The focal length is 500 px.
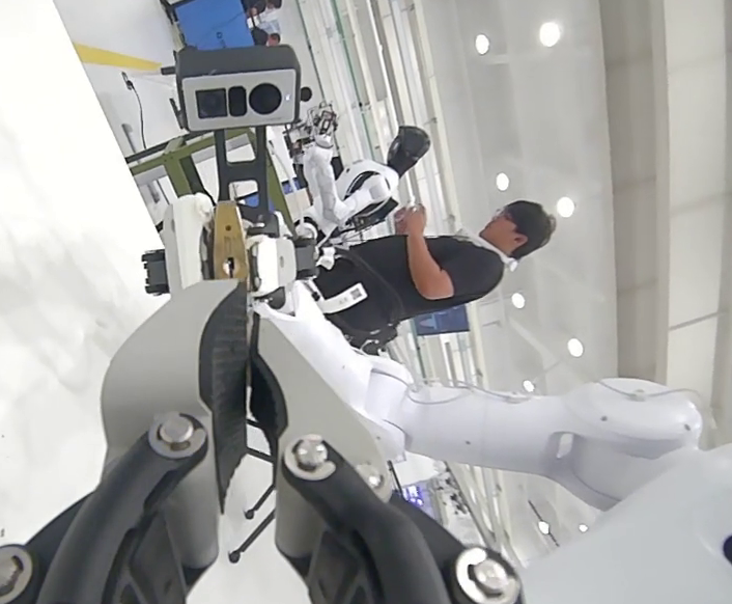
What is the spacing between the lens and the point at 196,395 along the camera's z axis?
0.297 feet

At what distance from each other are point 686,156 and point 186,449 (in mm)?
4722

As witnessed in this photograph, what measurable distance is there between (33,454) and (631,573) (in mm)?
406

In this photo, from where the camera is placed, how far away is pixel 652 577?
14.17 inches

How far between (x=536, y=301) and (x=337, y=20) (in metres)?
3.719

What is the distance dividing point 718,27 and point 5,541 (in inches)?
189.90

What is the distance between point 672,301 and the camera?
14.754ft

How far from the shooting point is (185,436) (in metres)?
0.079

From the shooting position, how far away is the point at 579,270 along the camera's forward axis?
5366 millimetres

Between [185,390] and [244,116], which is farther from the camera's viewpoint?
[244,116]

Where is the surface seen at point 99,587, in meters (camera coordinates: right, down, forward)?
(-0.035, 0.039, 0.059)

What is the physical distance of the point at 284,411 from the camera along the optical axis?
0.317 feet

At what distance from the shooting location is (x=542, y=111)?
5.105 m

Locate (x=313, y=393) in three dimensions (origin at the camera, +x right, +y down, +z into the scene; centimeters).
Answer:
(-1.1, 1.9, 10.2)

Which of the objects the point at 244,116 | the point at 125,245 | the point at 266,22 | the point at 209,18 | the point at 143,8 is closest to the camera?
the point at 244,116

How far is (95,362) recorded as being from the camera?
368 millimetres

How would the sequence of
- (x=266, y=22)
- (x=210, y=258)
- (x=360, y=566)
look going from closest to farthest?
(x=360, y=566)
(x=210, y=258)
(x=266, y=22)

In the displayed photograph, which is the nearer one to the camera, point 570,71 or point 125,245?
point 125,245

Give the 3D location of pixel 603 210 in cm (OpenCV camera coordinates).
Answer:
(208.9, -81.1, 492.4)

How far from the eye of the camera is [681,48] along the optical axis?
380.0 cm

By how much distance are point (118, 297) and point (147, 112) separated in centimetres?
329.9

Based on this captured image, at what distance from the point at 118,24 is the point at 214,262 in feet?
12.744

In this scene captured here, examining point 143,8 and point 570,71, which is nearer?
point 143,8
